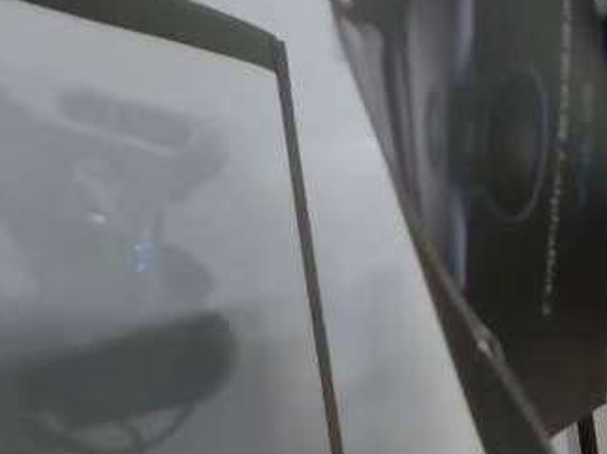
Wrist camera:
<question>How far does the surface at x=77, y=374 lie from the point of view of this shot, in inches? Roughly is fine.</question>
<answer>Somewhere near 11 inches.</answer>
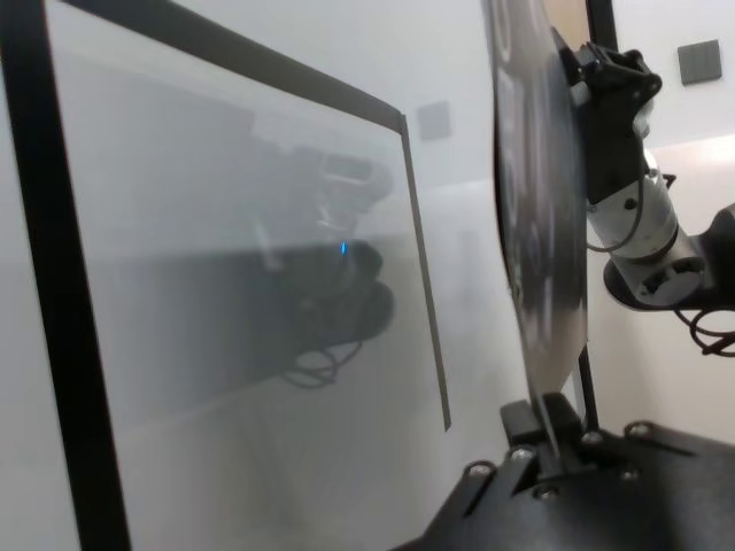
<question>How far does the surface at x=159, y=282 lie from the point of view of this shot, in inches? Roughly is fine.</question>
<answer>Somewhere near 8 inches.</answer>
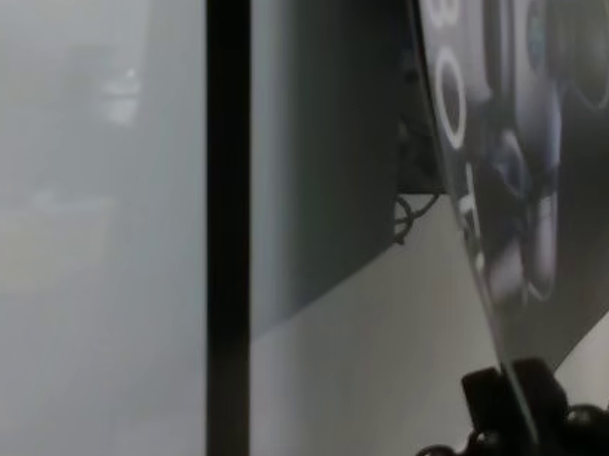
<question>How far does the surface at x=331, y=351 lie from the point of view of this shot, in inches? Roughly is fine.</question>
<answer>Somewhere near 8 inches.</answer>
